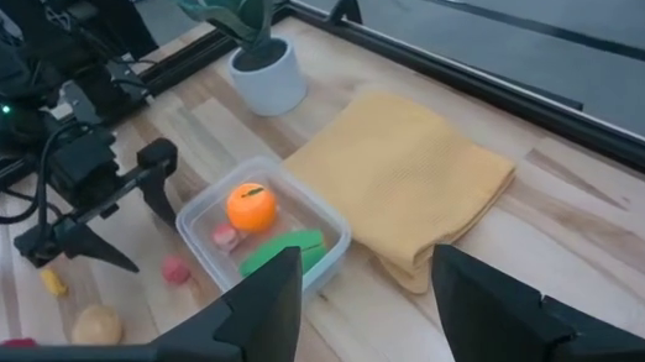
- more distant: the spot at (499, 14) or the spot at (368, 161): the spot at (499, 14)
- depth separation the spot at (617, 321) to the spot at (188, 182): 24.3 centimetres
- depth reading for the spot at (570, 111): 42.5 centimetres
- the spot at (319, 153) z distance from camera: 48.0 centimetres
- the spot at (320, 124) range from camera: 54.8 centimetres
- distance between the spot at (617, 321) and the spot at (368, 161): 25.6 centimetres
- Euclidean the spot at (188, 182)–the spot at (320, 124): 19.4 centimetres
